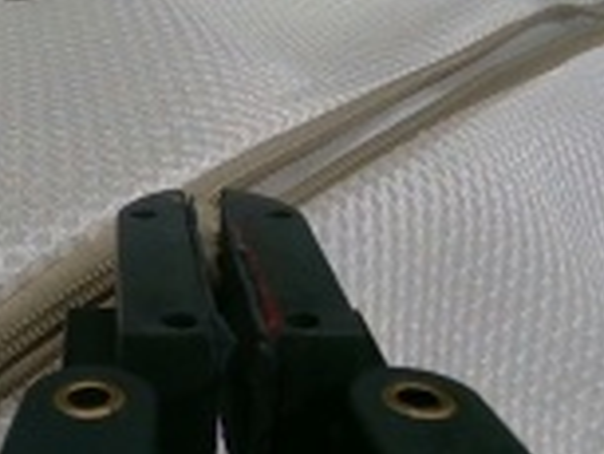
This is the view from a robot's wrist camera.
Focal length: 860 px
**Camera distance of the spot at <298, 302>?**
It's 3.3 inches away.

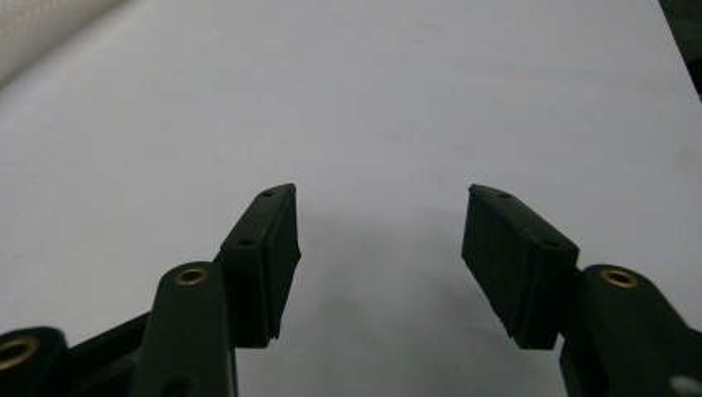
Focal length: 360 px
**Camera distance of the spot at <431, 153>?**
It's 6.0 inches away.

